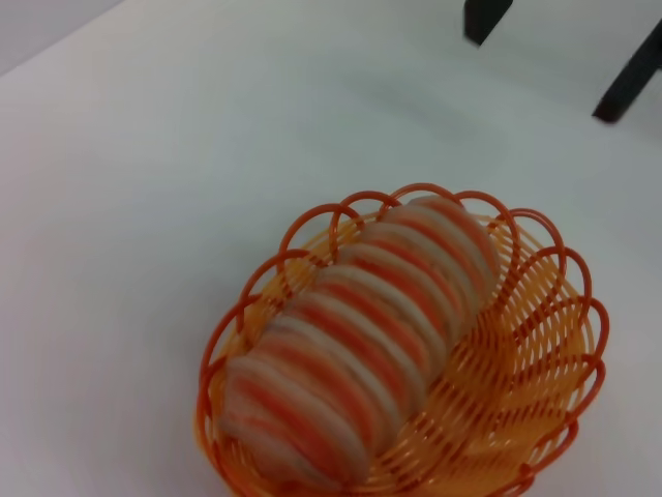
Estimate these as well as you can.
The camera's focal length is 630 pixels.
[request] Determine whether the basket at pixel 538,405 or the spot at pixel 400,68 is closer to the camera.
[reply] The basket at pixel 538,405
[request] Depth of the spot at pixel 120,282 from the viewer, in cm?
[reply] 29.0 cm
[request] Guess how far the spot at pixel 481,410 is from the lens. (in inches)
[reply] 10.2 in
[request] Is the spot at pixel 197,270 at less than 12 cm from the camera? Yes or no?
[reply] No
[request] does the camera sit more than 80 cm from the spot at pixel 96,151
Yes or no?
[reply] No
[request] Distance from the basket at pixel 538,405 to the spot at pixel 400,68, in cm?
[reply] 26.3 cm
